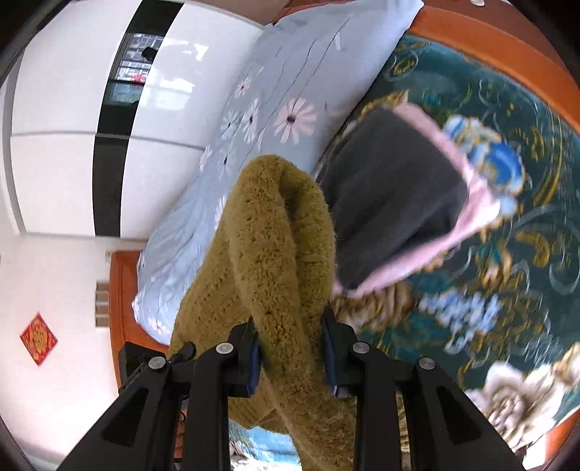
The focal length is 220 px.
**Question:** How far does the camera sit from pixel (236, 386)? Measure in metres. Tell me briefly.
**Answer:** 0.066 meters from the camera.

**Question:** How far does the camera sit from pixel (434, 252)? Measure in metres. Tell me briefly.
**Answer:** 0.252 meters or so.

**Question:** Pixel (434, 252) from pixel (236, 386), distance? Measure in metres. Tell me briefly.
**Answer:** Approximately 0.284 meters.

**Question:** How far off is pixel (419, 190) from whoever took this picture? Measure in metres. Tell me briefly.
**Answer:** 0.219 meters, roughly.

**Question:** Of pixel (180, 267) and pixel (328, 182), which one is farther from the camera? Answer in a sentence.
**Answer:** Pixel (180, 267) is further away.

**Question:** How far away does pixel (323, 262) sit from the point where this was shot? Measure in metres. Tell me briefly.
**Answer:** Depth: 0.119 meters.

